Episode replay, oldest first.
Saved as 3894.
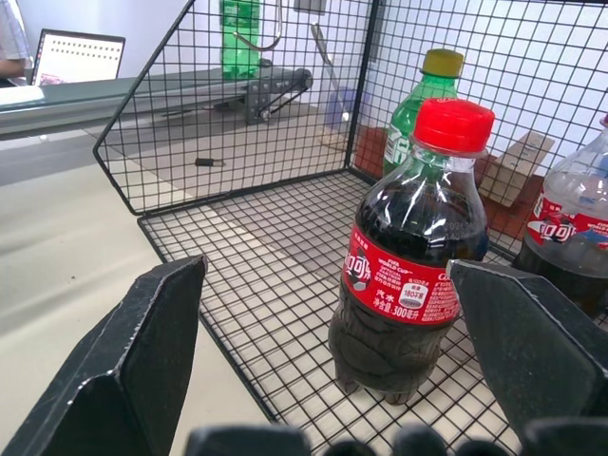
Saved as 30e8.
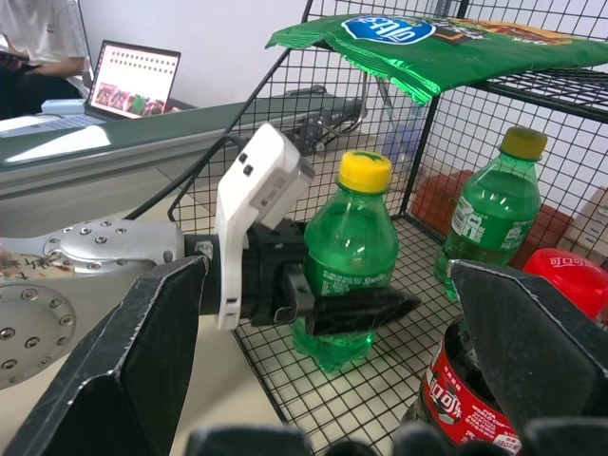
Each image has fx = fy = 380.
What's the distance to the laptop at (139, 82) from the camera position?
About 97.6cm from the camera.

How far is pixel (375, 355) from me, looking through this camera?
The depth is 29.2cm.

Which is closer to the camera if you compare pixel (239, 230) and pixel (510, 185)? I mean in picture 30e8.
Looks like pixel (239, 230).

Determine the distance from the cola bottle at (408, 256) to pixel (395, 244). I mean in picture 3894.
approx 0.8cm

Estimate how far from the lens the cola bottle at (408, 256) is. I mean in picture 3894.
About 15.8cm.

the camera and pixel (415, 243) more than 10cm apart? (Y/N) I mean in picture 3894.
Y

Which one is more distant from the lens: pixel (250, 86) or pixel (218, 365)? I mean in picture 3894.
Pixel (250, 86), by depth.

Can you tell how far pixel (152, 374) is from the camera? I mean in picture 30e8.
Estimated at 6.6cm.

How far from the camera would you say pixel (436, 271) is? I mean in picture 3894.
Estimated at 15.7cm.

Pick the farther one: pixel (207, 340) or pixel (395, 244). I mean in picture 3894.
I'd go with pixel (207, 340).

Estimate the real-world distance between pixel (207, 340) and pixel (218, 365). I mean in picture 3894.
Estimated: 2.1cm.

